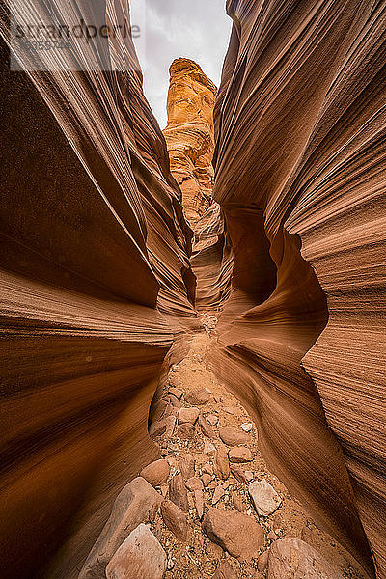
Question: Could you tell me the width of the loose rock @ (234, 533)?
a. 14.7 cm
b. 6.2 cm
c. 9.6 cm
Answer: a

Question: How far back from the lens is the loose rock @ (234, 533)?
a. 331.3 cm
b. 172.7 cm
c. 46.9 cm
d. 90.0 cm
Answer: d

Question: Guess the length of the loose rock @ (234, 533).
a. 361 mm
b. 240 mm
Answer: b

